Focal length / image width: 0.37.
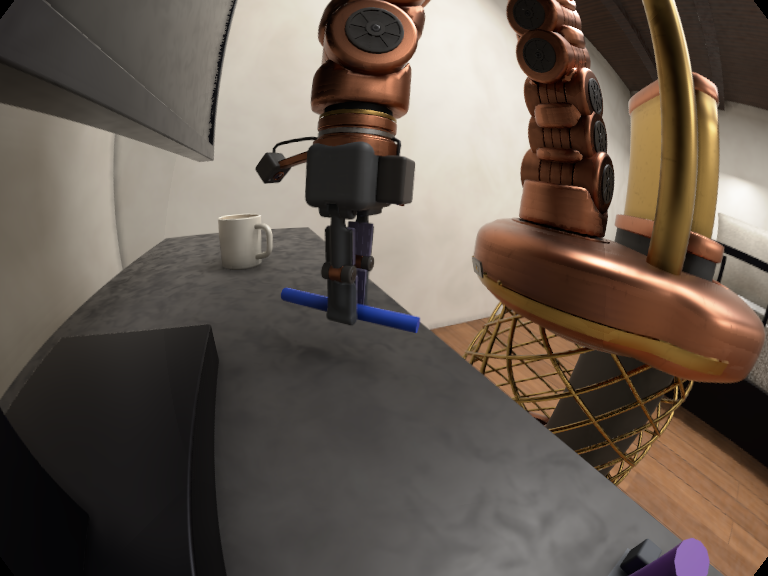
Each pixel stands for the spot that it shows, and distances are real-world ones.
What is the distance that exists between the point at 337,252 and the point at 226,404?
14.8 cm

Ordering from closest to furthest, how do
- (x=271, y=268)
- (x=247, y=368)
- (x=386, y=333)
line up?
(x=247, y=368)
(x=386, y=333)
(x=271, y=268)

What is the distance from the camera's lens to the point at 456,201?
1.454 m

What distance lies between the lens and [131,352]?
155mm

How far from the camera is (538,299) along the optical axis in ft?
0.894

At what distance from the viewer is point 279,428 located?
17.0cm

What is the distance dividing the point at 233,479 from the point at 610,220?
3.643 m

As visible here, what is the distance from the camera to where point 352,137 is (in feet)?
0.572

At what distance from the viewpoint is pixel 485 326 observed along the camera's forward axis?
572mm

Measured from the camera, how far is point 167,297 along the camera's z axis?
34.0 cm

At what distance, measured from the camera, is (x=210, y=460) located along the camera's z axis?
0.123 m

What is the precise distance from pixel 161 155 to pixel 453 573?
1333mm

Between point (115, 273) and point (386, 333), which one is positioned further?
point (115, 273)

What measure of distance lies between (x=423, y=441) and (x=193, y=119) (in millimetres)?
521

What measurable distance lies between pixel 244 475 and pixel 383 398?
11.9 centimetres

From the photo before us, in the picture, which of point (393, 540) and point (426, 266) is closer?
point (393, 540)

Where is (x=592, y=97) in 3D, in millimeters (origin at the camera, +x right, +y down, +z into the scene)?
(305, -279, 265)

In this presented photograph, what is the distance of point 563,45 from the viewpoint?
0.741ft

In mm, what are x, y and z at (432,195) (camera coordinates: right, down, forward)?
(248, -474, 1379)

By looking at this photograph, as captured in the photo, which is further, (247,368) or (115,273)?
(115,273)

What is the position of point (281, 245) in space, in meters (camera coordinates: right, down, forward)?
(-0.259, -0.107, 0.675)

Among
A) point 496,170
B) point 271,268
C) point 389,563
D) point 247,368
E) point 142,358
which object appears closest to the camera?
point 389,563

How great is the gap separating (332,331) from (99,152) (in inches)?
45.51
